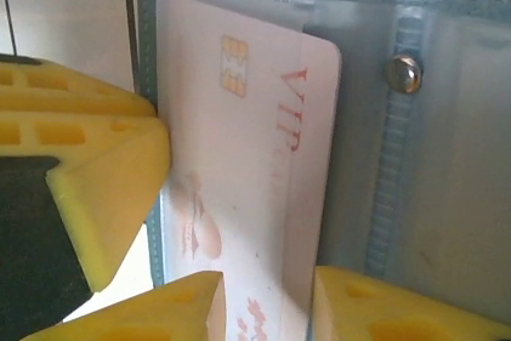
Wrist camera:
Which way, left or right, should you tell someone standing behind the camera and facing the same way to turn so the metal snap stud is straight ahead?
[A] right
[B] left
A
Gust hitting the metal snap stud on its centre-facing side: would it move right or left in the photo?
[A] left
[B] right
B
